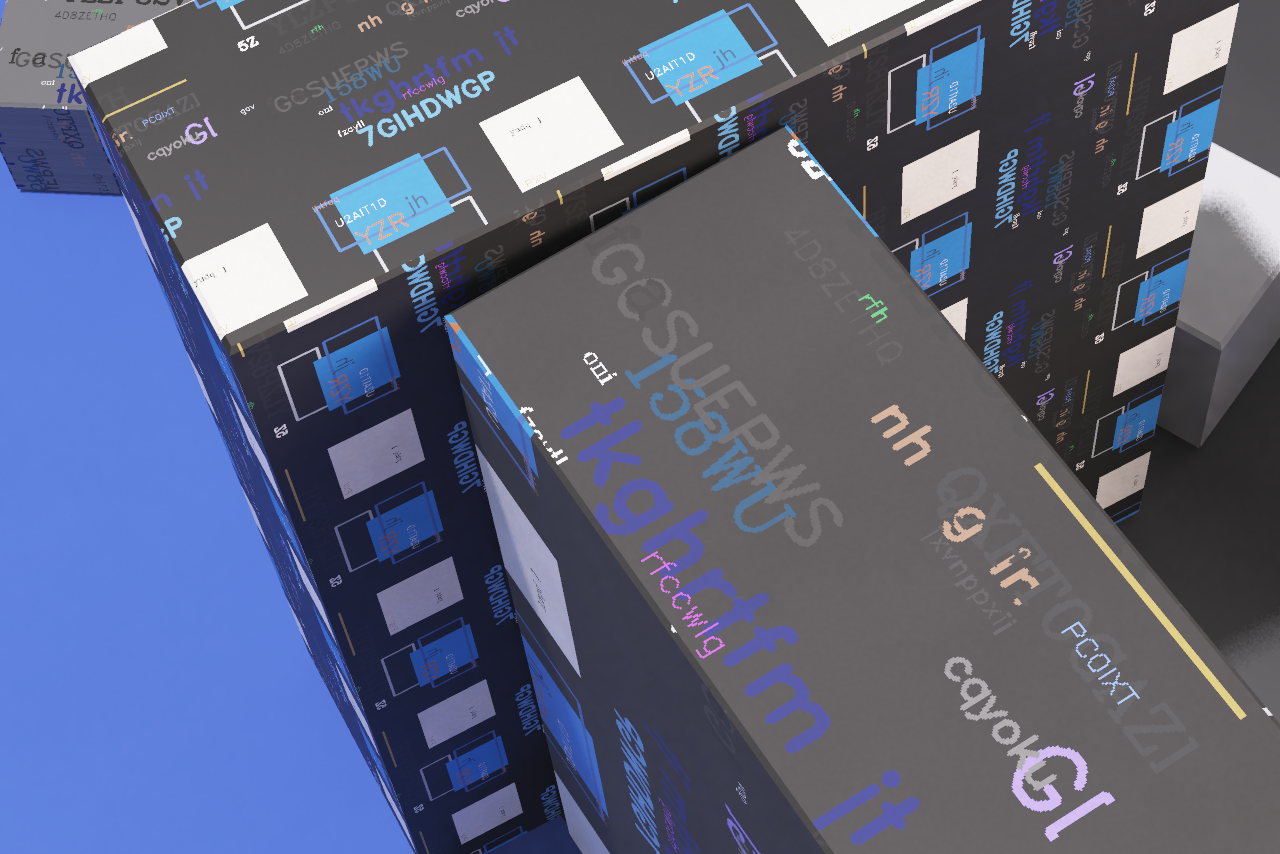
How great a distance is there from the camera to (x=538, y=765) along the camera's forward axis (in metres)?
0.554

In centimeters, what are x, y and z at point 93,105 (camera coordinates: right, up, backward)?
(-8.1, 4.7, -41.2)

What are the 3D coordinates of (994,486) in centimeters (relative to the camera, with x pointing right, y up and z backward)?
(4.8, -0.8, -37.9)

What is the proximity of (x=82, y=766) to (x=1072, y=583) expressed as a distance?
28.9 cm

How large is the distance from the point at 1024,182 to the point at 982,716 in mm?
128

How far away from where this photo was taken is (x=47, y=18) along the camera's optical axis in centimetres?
64.8

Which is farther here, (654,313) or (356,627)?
(356,627)

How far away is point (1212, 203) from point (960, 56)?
0.186 m

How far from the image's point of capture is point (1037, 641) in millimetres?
367

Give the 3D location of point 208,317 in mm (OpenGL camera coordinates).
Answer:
(-61, 15, -392)

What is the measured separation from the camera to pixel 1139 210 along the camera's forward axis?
49.1cm

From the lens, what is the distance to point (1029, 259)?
48.5cm

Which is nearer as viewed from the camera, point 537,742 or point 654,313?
point 654,313

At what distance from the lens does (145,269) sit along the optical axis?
2.149 ft

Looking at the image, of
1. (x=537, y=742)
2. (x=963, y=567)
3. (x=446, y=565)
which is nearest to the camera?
(x=963, y=567)

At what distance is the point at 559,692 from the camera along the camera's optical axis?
0.488m

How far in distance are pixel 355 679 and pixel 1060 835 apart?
0.549 feet

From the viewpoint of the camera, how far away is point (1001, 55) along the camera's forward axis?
0.427 meters

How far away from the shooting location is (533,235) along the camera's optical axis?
1.320 feet

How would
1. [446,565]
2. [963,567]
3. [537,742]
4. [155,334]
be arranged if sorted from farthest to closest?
[155,334] → [537,742] → [446,565] → [963,567]

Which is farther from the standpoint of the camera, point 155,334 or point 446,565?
point 155,334

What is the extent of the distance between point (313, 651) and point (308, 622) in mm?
40

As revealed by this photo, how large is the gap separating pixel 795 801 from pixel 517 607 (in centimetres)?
12.9
